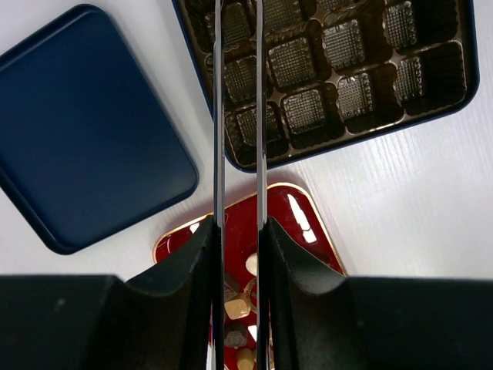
Which sideways direction is away from the red tray at 290,204 for the gripper, left or right? Format: JSON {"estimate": "left"}
Keeping the dark blue lid still, would the gripper need to go left to be in line with it? Format: JSON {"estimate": true}
So if the arm pushes the gripper 0.07 m forward, do the fingertips end up past the red tray at 290,204 or not? Format: JSON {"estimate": false}
